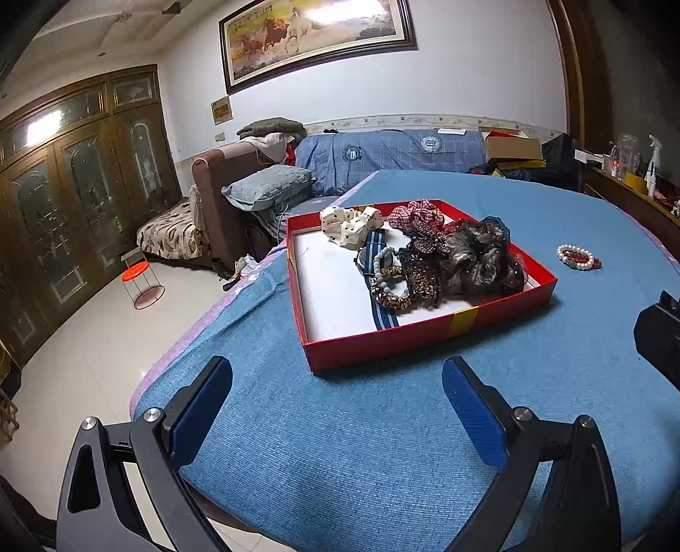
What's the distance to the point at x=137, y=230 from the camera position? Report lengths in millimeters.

About 2666 mm from the camera.

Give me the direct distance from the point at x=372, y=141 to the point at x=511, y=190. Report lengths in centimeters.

I'd say 142.7 cm.

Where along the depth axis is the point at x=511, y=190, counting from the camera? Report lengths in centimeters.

Roughly 54.7 cm from the viewpoint.

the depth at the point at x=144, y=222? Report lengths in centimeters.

I'd estimate 275.9 cm.

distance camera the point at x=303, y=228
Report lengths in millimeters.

Approximately 402 mm.

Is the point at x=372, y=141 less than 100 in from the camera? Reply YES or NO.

YES

